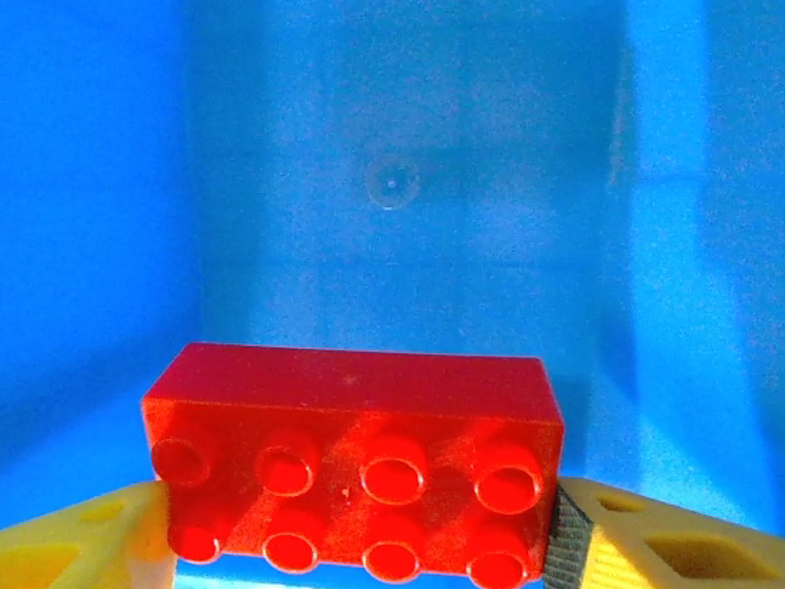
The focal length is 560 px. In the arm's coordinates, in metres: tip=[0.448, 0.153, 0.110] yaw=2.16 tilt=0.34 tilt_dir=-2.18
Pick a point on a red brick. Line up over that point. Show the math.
Red brick: pixel (355, 463)
Going straight down, the gripper lands at: (359, 512)
Error right in the image ≈ 0.000 m
Error up in the image ≈ 0.012 m
Image right, in the arm's axes = (cos(yaw), sin(yaw)) = (cos(2.16), sin(2.16)) = (-0.556, 0.831)
Image up, in the arm's axes = (-sin(yaw), cos(yaw)) = (-0.831, -0.556)
Move = error right × image right + error up × image up = 0.000 × (-0.556, 0.831) + 0.012 × (-0.831, -0.556) = (-0.010, -0.007) m
Goal = tip + move = (0.448, 0.153) + (-0.010, -0.007) = (0.438, 0.146) m
Length of the move = √((-0.010)² + (-0.007)²) = 0.012 m
Already lined up (within 0.02 m)? 0.012 < 0.02, so yes
